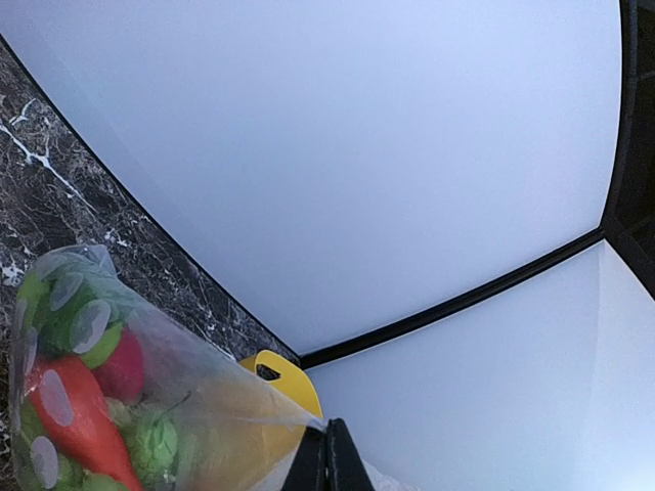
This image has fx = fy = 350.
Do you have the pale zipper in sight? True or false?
False.
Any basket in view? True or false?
True.
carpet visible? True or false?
False.
